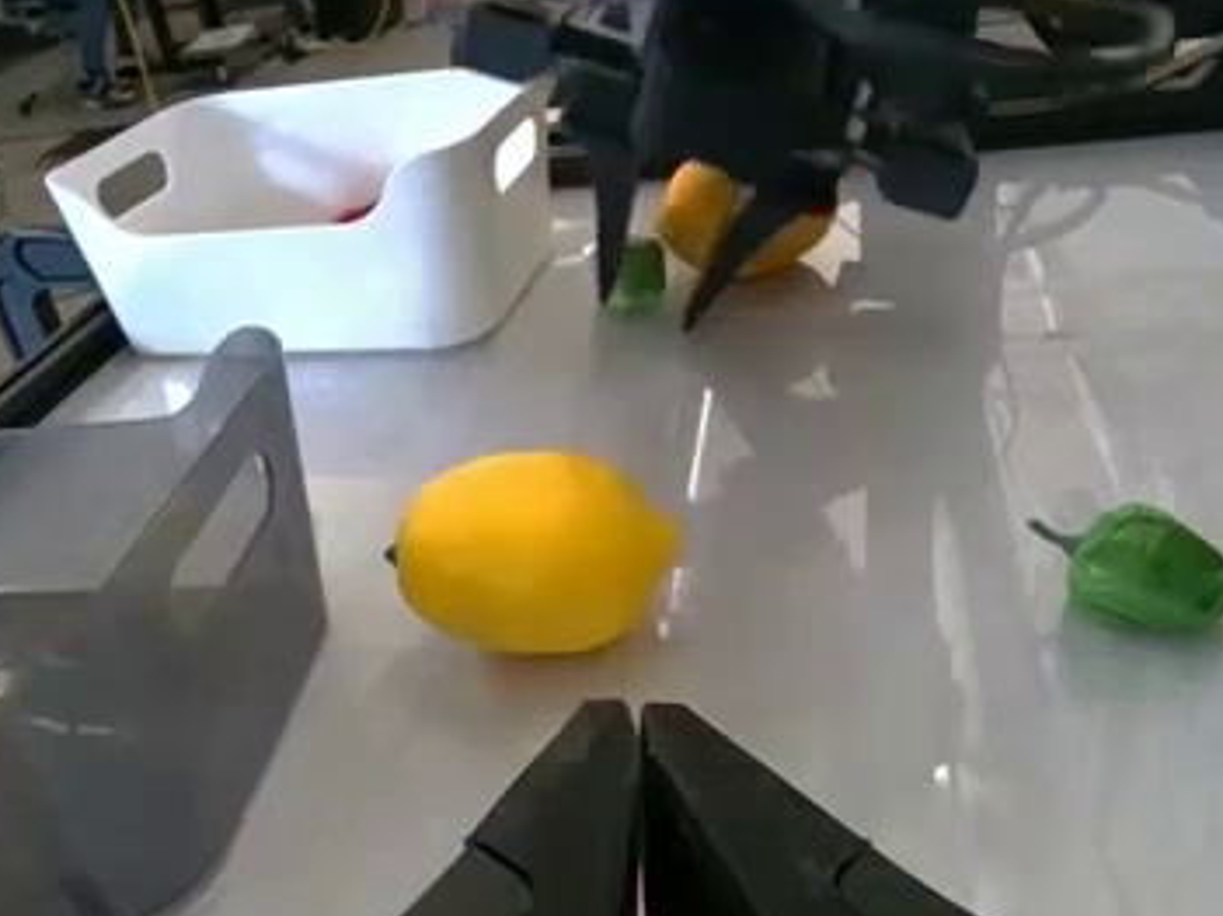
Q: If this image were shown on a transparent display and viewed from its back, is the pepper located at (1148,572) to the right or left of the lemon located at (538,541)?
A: left
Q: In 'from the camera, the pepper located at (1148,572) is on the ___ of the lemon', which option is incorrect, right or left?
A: left
